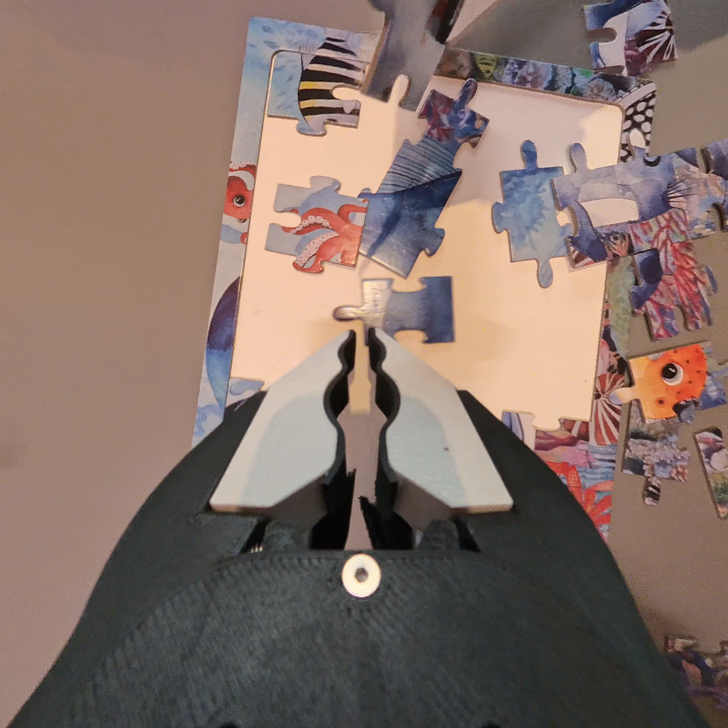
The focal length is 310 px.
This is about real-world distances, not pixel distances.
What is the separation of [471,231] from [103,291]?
190mm

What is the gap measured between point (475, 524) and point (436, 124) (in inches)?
7.34

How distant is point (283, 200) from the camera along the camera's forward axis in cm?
15.6

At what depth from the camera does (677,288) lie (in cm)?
16.3

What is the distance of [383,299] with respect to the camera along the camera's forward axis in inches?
6.21

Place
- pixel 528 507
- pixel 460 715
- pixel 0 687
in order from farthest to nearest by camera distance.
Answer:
pixel 0 687, pixel 528 507, pixel 460 715

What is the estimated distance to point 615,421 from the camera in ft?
0.528

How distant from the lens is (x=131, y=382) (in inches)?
6.02

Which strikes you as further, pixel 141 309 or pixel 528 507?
pixel 141 309

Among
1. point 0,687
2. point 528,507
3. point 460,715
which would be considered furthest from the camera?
point 0,687

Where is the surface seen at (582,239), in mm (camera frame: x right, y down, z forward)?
(114, -65, 160)

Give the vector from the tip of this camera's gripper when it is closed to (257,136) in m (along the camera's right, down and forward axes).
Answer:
(-0.055, -0.101, 0.005)

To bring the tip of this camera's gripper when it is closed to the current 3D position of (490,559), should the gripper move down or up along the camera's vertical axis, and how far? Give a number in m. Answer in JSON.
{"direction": "down", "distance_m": 0.048}

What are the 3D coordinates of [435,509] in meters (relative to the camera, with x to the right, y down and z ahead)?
(0.015, 0.030, 0.064)

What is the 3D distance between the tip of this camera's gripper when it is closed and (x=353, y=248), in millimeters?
45

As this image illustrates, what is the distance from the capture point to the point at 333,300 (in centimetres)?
15.7

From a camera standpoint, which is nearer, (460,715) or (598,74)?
(460,715)

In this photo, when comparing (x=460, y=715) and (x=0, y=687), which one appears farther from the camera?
(x=0, y=687)

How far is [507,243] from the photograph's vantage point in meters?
0.161

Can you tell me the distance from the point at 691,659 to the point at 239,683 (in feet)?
0.819

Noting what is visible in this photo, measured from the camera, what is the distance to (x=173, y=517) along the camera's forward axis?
0.062 metres

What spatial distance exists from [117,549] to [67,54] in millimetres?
238

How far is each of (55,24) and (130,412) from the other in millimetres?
199

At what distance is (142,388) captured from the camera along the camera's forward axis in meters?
0.153

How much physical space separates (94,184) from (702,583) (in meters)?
0.375

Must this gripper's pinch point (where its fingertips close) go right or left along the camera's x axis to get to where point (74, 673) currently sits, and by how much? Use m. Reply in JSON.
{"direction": "left", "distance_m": 0.040}

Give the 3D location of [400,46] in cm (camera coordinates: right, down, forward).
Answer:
(1.0, -8.7, 8.3)
